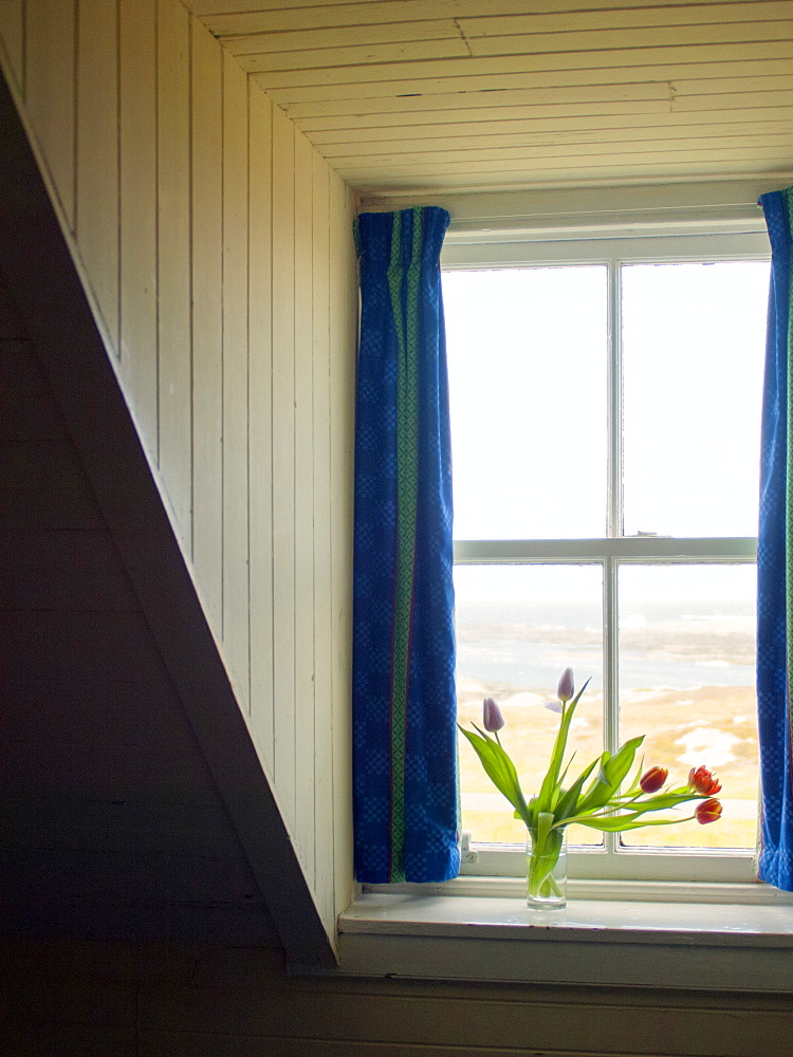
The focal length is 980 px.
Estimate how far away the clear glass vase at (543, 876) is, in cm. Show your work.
Endpoints: (554, 829), (554, 909)
Actual size ≈ 16.5 cm
Size in the image = 909 − 829 = 80 px
Distance = focal length × actual size / size in the image = 980 × 16.5 / 80 = 202.1 cm
